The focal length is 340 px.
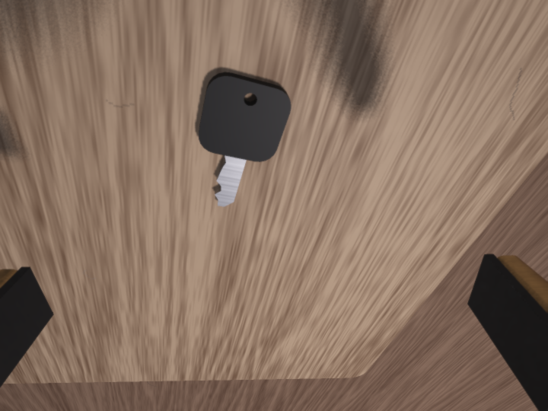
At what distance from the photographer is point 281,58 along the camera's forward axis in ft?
0.325

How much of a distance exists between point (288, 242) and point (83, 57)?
10.0 centimetres

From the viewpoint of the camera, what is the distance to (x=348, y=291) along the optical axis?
0.589 ft

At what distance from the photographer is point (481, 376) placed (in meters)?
0.283

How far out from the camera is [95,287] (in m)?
0.156

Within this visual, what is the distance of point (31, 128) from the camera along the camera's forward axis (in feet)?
0.344

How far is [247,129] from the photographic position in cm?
10.9

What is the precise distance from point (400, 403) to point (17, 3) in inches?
14.23

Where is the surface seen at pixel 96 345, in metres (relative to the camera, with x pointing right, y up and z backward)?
(-0.098, -0.078, -0.188)

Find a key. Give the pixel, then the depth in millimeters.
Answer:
[241,125], 108 millimeters

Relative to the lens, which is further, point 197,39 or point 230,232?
point 230,232

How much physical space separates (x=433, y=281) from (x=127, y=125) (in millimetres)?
166

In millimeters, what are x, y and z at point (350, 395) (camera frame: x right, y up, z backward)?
(63, -156, -279)

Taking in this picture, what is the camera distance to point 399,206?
143 millimetres

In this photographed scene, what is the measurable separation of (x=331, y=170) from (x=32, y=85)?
98 millimetres

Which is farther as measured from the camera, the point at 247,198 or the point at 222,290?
the point at 222,290

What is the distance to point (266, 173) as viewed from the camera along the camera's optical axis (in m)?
0.125
